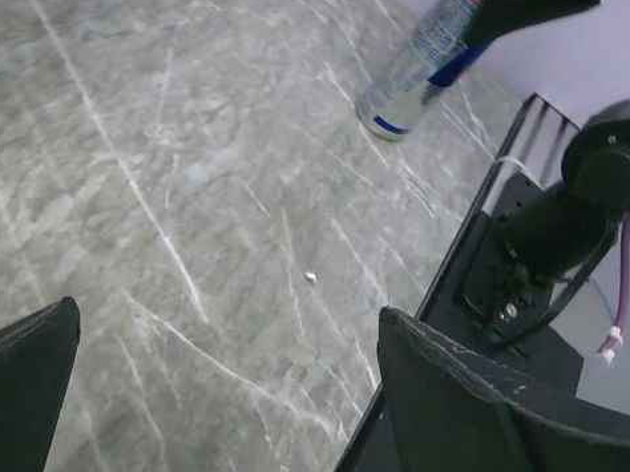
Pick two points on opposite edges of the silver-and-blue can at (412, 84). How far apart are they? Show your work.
Real span ≈ 12.6 cm
Opposite edges: (374, 132), (479, 1)
Span in the image = √((479 − 374)² + (132 − 1)²) = 168 px
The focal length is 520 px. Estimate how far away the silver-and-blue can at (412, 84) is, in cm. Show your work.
Distance from the camera = focal length × real span / span in the image = 520 × 12.6 / 168 = 39.0 cm
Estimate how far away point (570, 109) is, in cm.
61.8
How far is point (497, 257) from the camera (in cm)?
41.4
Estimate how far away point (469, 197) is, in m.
0.458
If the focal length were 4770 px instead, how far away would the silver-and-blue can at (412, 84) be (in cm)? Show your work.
Distance from the camera = focal length × real span / span in the image = 4770 × 12.6 / 168 = 357.8 cm
